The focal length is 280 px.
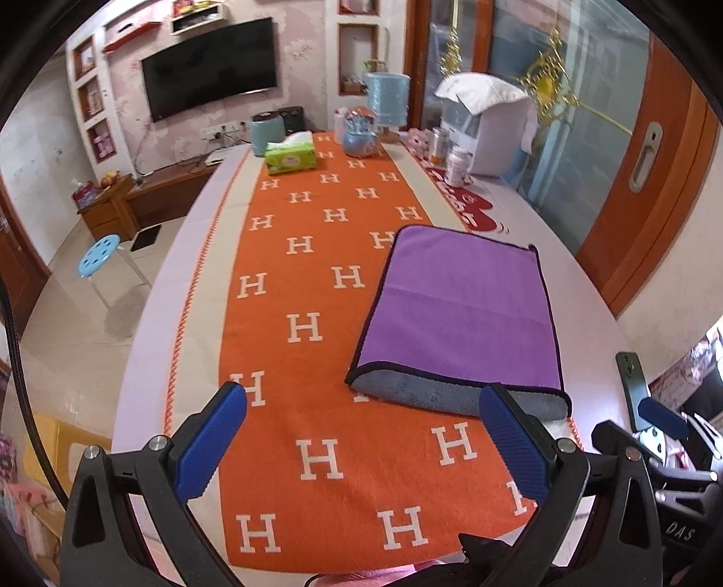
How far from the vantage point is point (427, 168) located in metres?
0.70

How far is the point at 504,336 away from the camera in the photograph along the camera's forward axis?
1.174 ft

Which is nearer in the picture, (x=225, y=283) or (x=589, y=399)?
(x=589, y=399)

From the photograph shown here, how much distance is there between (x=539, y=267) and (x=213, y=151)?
2.38m

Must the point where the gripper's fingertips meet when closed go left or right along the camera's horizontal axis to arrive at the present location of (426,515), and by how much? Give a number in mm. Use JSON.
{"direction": "right", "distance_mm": 70}

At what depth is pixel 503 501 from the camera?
0.733 ft

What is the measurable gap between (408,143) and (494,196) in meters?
0.39

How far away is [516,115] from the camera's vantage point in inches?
20.62

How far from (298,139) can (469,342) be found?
0.67 m

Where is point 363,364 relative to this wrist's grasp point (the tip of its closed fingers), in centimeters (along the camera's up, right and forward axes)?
(-3.5, 0.5, 20.1)

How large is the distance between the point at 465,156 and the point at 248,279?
1.848ft

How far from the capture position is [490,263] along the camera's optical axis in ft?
1.48

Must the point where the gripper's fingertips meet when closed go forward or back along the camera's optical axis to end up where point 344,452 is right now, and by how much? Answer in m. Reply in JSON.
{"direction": "forward", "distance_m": 0.139}

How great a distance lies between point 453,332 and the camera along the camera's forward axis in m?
0.36

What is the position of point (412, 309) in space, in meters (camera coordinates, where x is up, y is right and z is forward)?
(-0.006, 0.073, 0.385)

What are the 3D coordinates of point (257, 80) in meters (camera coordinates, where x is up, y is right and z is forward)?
(1.685, -0.764, 1.453)

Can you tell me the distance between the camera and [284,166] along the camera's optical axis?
2.134ft

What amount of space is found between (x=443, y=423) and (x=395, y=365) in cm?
9.0

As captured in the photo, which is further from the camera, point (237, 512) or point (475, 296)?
point (475, 296)

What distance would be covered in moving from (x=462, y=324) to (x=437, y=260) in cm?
12.9

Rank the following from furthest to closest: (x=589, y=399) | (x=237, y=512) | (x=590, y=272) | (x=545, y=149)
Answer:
(x=545, y=149) > (x=590, y=272) > (x=589, y=399) > (x=237, y=512)

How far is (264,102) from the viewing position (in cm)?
165.5

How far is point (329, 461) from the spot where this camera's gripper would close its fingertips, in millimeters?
188

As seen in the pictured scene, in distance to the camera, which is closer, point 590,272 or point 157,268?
point 590,272

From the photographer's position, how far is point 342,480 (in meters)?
0.25

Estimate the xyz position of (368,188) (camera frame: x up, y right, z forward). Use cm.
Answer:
(27.7, 2.1, 61.2)

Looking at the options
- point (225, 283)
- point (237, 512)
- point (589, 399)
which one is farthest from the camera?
point (225, 283)
